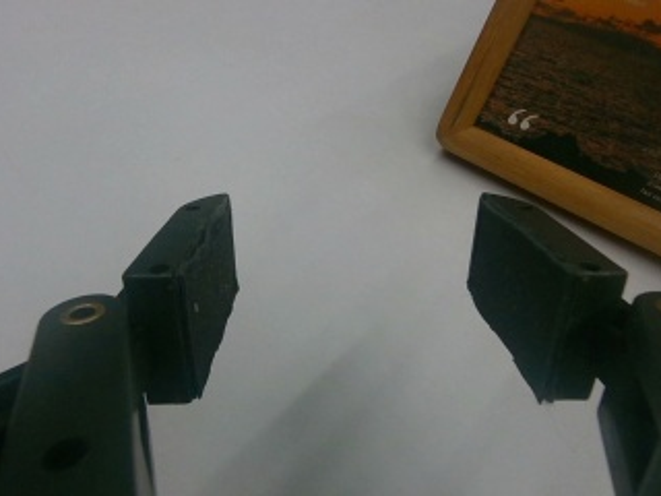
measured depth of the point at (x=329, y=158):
0.21m
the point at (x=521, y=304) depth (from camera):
0.09m
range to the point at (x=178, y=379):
0.08m
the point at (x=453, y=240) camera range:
0.18m
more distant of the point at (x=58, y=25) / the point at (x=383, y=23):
the point at (x=383, y=23)
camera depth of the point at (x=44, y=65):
0.23m
